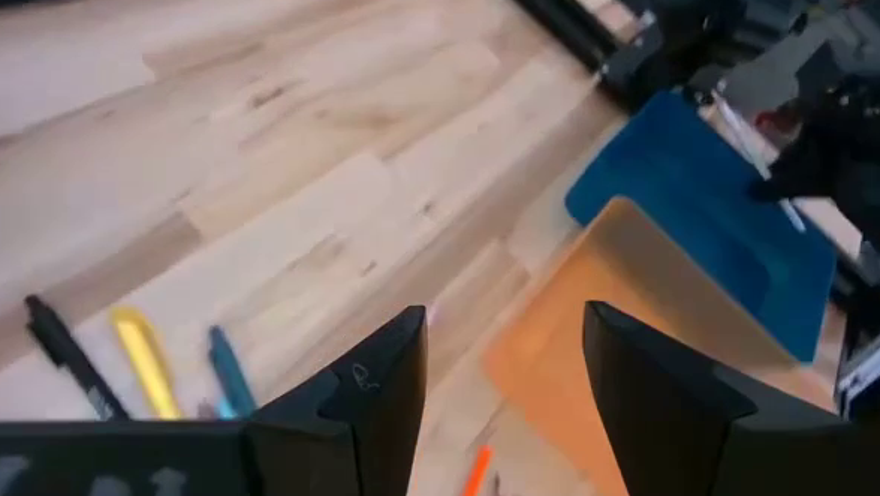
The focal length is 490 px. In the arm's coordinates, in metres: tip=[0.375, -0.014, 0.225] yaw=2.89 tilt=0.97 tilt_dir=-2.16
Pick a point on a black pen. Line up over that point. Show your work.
Black pen: pixel (45, 325)
Spot straight below the gripper: (309, 452)
Offset right in the picture ≈ -0.151 m
Offset up in the picture ≈ 0.054 m
Picture right, in the arm's axes = (cos(yaw), sin(yaw)) = (cos(2.89), sin(2.89)) = (-0.969, 0.249)
Picture up, in the arm's axes = (-sin(yaw), cos(yaw)) = (-0.249, -0.969)
Move = offset right × picture right + offset up × picture up = -0.151 × (-0.969, 0.249) + 0.054 × (-0.249, -0.969) = (0.133, -0.090) m
Goal = tip + move = (0.375, -0.014) + (0.133, -0.090) = (0.508, -0.104) m
Distance to move = √(0.133² + (-0.090)²) = 0.161 m
Lined up to begin with (within 0.02 m)? 0.161 ≥ 0.02, so no
